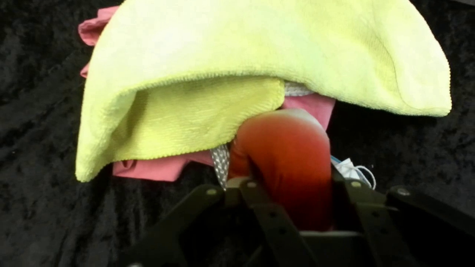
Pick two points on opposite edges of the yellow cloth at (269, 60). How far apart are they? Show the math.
Physical span ≈ 26.3 cm
Edge pixels: (84, 94), (430, 31)
Apparent span = sqrt((430 - 84)^2 + (94 - 31)^2) = 352 px
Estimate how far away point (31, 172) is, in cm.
20.7
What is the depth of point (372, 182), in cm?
13.4
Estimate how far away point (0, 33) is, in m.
0.231
